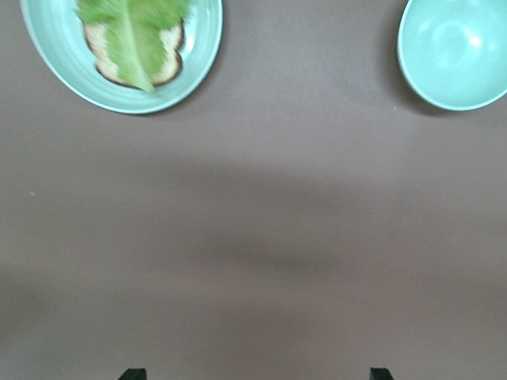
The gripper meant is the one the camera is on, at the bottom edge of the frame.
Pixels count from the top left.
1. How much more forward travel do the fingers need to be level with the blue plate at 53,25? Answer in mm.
249 mm
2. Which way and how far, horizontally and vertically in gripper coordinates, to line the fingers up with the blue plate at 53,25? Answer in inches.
Left 9.0 in, up 10.2 in
